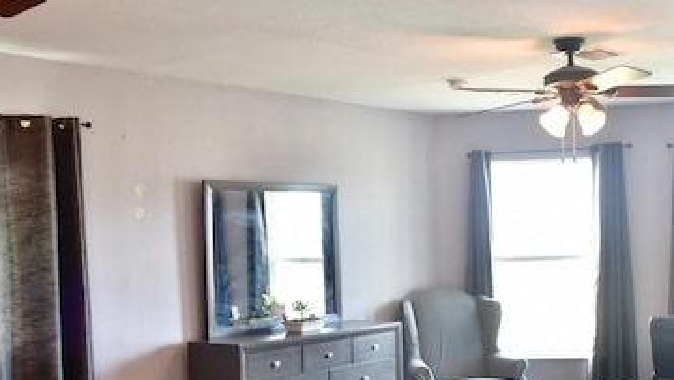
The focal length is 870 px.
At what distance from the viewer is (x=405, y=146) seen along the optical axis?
20.3 ft

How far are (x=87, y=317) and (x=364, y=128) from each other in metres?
2.39

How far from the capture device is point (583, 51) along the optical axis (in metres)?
4.16

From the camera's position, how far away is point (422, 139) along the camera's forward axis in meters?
6.31

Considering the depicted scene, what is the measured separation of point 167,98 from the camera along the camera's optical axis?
189 inches

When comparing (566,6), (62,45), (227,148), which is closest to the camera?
(566,6)

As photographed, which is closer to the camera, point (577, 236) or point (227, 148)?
point (227, 148)

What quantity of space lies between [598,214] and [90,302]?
11.1 ft

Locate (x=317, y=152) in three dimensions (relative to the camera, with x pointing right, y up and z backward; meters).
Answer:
(-0.12, 0.24, -5.57)

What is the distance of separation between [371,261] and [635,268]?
183 centimetres

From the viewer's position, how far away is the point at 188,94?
16.1ft

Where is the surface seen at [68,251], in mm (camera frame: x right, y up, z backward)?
(-1266, -298, -4242)

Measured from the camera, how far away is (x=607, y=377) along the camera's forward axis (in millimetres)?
5707

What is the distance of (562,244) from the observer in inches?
240

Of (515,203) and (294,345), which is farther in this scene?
(515,203)

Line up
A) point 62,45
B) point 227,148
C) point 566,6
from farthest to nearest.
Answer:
point 227,148 > point 62,45 > point 566,6

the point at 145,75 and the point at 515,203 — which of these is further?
the point at 515,203

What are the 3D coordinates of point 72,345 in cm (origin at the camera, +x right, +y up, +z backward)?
(-125, -74, -422)

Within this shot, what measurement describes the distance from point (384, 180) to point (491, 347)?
1366 millimetres

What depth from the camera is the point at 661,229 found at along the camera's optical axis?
573 cm

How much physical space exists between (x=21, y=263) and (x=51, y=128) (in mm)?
645

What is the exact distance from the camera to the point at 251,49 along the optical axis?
4142 millimetres

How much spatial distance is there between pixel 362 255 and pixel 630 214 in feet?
6.16
